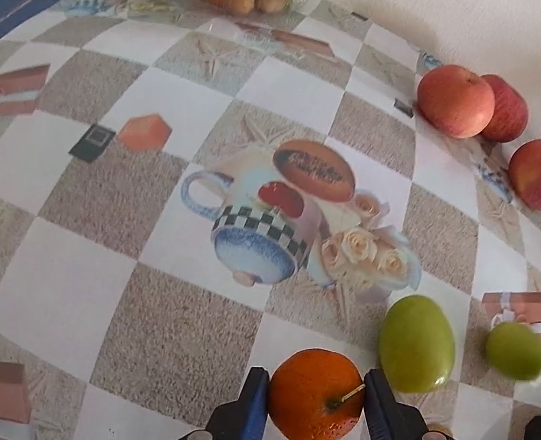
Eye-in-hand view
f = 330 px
Depth-wise, of the surface at <348, 106> and the surface at <96, 428>, the nearer is the surface at <96, 428>.
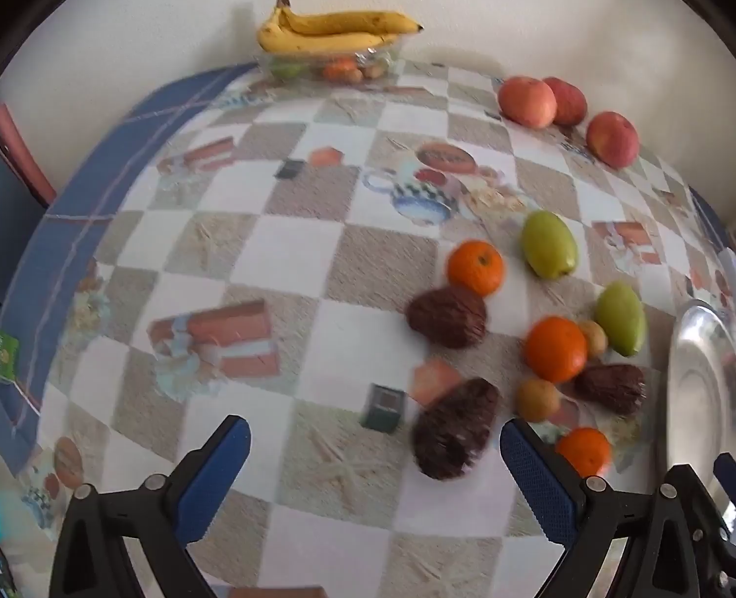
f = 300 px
Depth-wise, of the surface at <443, 235> and the surface at <313, 419>, the nearer is the surface at <313, 419>.
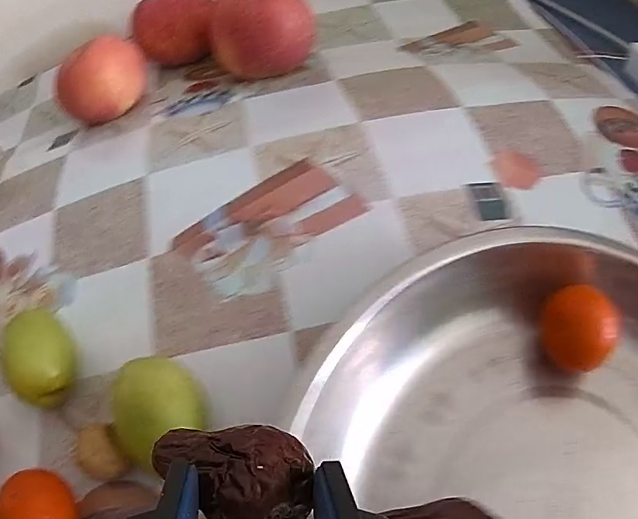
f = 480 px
Depth-wise, of the surface at <50, 467> and the surface at <579, 120>, the nearer is the surface at <50, 467>.
